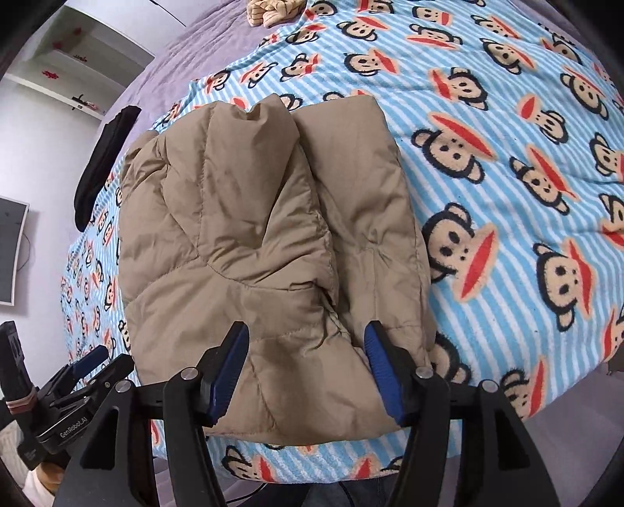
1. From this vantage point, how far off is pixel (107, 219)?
Depth: 46.8 cm.
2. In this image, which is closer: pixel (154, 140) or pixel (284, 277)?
Pixel (284, 277) is nearer the lens.
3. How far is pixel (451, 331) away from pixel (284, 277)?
Best guess: 13.4 cm.
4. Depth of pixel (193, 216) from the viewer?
About 15.5 cm.
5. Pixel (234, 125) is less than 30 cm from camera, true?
yes
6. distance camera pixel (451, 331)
The depth is 15.6 cm.
